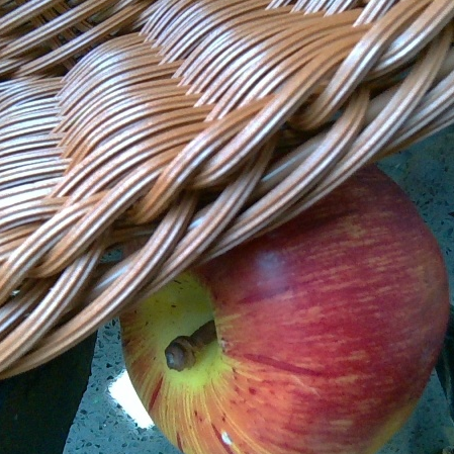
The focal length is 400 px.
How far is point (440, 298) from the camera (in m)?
0.071
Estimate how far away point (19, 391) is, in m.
0.067
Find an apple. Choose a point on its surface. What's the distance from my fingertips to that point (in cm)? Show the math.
Where the fingertips would meet: at (256, 307), depth ≈ 10.2 cm
Apple: at (310, 364), depth ≈ 5.9 cm
Ahead = object depth - fingertip depth = 5.9 - 10.2 = -4.3 cm
Right of the fingertips ≈ 0.4 cm
Down from the fingertips ≈ 0.0 cm
Straight-line distance = √(ahead² + right² + down²) = √((-4.3)² + 0.4² + 0.0²) = 4.3 cm
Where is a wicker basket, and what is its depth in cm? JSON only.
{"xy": [36, 209], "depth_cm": 5.3}
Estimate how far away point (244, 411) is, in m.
0.065
